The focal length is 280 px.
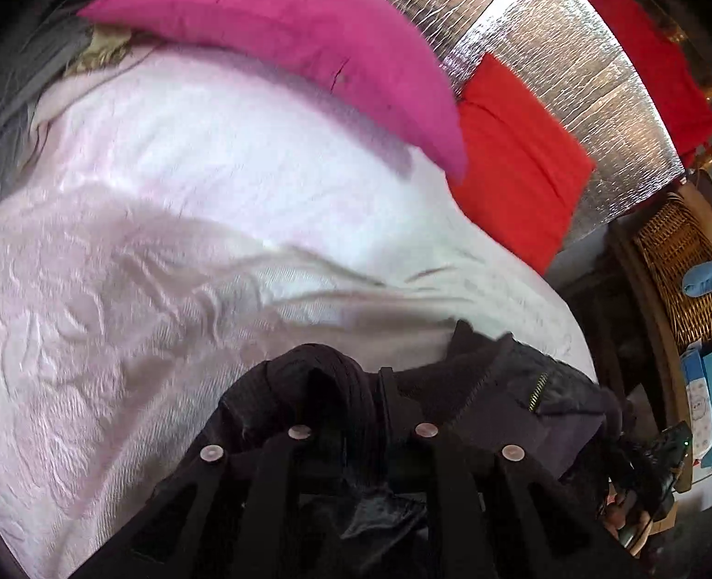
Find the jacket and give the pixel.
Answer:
(475, 393)

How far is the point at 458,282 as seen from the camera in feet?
1.016

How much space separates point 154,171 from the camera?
18.1cm

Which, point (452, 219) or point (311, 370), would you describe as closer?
point (311, 370)

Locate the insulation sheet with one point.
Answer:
(590, 88)

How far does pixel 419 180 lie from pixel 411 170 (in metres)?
0.013

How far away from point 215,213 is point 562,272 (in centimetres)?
108.7

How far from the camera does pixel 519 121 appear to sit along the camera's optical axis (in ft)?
1.445

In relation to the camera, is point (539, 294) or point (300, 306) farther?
point (539, 294)

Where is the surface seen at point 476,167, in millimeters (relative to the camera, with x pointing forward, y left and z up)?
(437, -212, 218)

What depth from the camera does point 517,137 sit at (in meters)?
0.447

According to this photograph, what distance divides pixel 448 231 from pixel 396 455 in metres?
0.295

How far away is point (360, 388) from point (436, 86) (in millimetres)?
229

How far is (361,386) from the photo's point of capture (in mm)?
93

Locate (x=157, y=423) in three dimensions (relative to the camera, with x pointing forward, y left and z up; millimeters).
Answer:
(107, 102, -67)

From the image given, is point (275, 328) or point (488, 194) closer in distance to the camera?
point (275, 328)

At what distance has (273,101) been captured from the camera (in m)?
0.197

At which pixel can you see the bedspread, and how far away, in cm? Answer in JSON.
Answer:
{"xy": [175, 226], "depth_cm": 18.8}

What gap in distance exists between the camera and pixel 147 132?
0.166 m

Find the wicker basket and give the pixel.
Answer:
(677, 264)

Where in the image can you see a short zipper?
(538, 393)

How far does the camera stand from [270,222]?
0.718 feet
